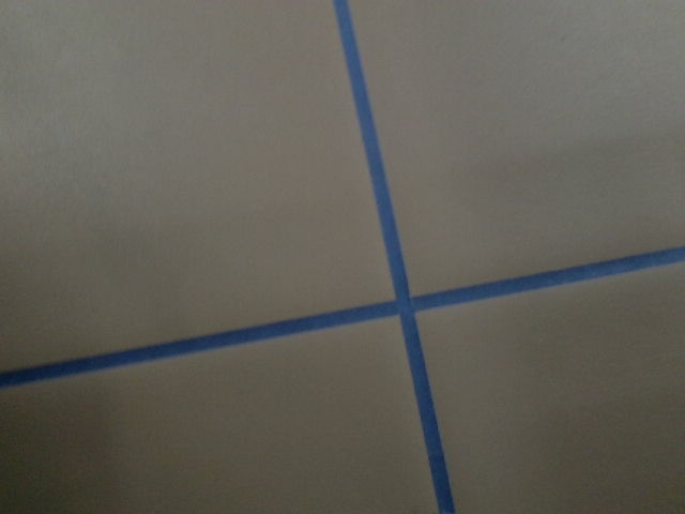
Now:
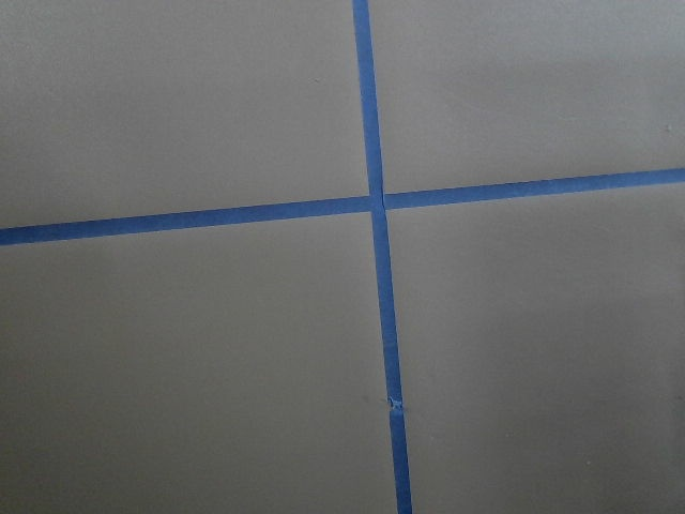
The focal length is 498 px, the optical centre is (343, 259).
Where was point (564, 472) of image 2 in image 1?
out of view
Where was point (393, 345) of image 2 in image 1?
[437, 454]
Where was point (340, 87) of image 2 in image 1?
[357, 199]
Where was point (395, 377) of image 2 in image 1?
[443, 489]
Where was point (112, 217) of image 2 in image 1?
[154, 344]
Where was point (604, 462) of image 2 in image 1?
out of view
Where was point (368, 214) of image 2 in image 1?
[397, 318]
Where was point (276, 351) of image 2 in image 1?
[316, 467]
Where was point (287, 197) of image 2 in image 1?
[315, 309]
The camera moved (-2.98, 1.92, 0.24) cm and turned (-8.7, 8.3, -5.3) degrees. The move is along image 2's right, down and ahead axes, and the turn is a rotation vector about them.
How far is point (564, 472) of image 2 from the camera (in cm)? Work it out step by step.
Same point in image 1: out of view, so can't triangulate
Depth by eye ≈ 34.9 cm
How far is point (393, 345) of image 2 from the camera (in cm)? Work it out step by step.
Same point in image 1: (437, 454)
Lens distortion: small
Corrected for the turn = (437, 454) rotated by (8.7, -8.3, 5.3) degrees = (347, 373)
Shift in x = 347 - 393 = -46 px
Pixels from centre = 347 - 343 = 4 px
Depth = (focal length * move right - pixels from centre * move ahead) / shift = (498 * (-2.98) - 4 * 0.24) / (-46) = (-1484.04 - 0.96) / (-46) = -1485 / (-46) = 32.3 cm
